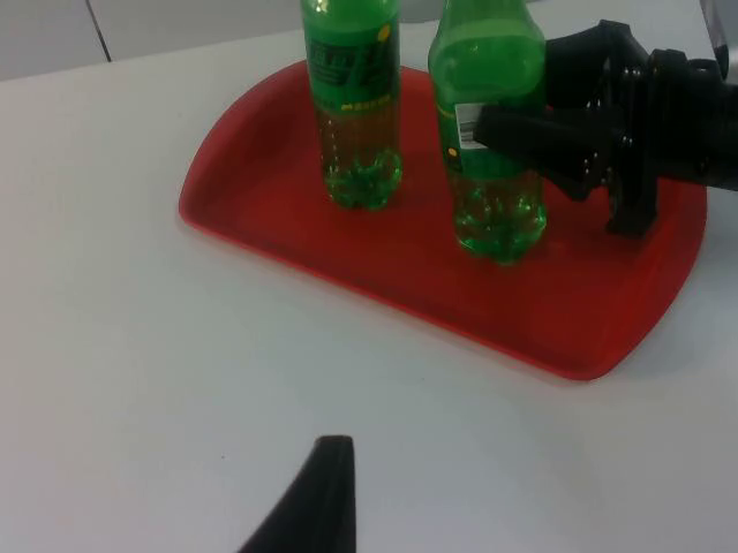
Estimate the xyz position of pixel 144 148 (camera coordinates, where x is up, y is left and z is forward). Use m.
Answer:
(0.123, 0.199, 0.618)

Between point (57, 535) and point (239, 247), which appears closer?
point (57, 535)

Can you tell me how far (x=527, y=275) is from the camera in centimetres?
50.8

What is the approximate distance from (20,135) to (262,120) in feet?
0.725

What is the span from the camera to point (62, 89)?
0.678 metres

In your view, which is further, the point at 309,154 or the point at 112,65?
the point at 112,65

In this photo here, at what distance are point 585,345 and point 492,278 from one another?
80 mm

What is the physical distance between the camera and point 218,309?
0.500m

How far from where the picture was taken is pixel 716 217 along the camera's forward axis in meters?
0.542

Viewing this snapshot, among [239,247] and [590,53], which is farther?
[239,247]

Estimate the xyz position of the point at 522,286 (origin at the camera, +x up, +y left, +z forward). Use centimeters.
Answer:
(0.2, -10.6, 50.1)

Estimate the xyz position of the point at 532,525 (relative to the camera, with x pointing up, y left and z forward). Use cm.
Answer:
(-13.1, -8.8, 39.5)

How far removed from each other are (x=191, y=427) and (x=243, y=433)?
0.033m

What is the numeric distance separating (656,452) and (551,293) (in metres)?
0.127

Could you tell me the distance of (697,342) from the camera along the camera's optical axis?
1.538ft

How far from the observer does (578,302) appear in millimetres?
491

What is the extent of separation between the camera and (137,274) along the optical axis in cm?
52.3

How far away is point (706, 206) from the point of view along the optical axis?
51.9cm

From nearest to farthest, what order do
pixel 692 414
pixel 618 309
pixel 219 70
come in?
pixel 692 414 < pixel 618 309 < pixel 219 70

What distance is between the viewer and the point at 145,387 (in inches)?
18.13

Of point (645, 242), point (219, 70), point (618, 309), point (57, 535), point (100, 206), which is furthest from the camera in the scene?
point (219, 70)

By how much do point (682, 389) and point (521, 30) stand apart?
0.790ft

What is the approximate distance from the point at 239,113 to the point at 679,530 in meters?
0.447
